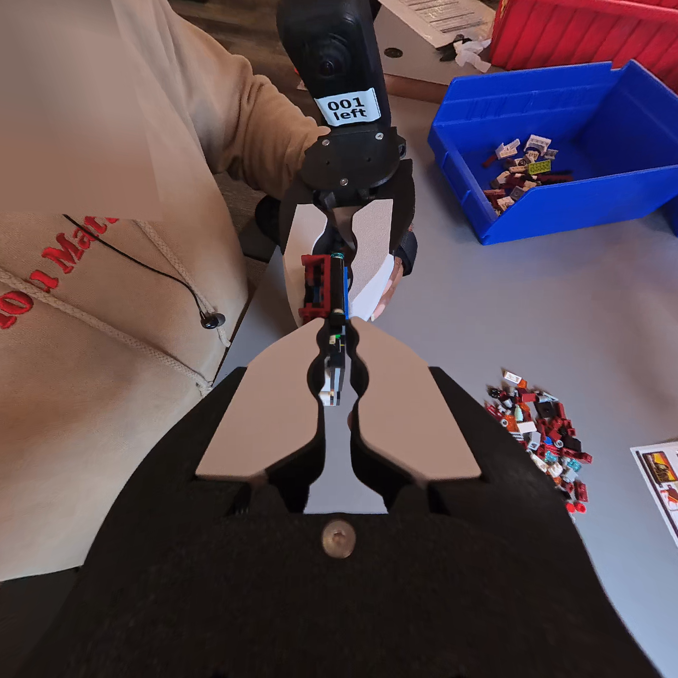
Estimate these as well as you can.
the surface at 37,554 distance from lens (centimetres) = 19.9
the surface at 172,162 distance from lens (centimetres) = 23.7
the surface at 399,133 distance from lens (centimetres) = 49.0
